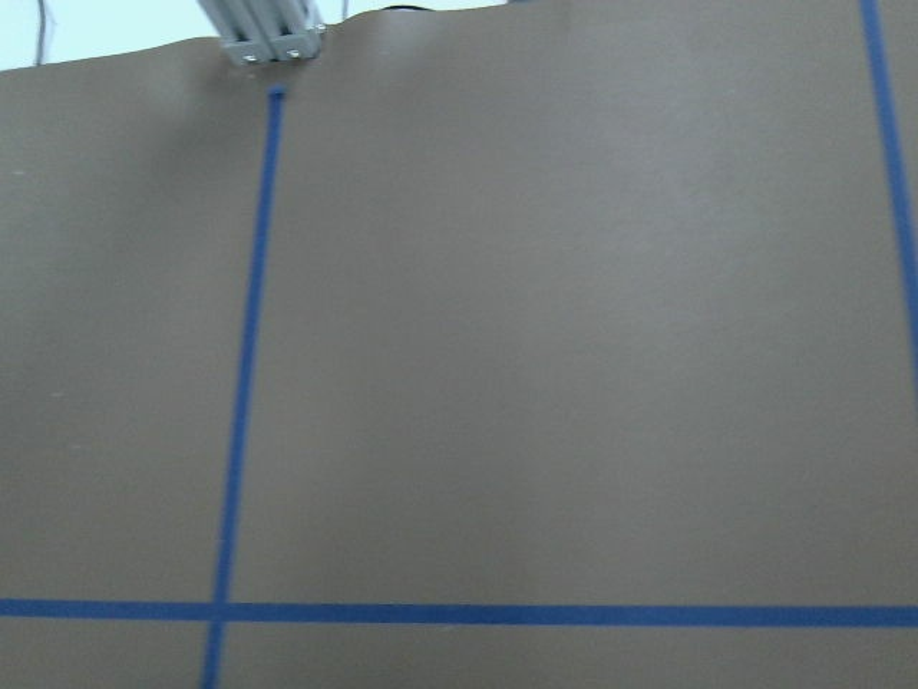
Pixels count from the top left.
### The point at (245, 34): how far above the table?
0.8 inches

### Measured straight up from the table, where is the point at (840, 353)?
0.0 inches

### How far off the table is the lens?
15.3 inches

